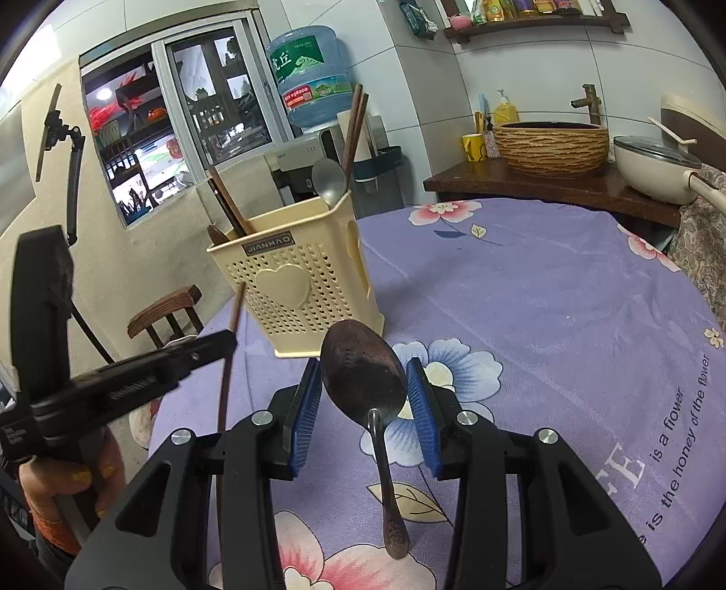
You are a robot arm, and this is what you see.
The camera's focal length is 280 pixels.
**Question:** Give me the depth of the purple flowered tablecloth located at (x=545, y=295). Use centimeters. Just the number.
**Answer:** 26.9

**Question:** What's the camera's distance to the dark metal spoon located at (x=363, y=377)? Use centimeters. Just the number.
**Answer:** 11.4

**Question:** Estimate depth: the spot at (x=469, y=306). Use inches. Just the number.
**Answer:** 11.9

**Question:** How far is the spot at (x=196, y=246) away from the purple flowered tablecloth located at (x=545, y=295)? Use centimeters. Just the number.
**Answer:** 103.6

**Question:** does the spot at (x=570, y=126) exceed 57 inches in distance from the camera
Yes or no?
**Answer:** no

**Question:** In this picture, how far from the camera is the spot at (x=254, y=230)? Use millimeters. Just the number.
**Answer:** 296

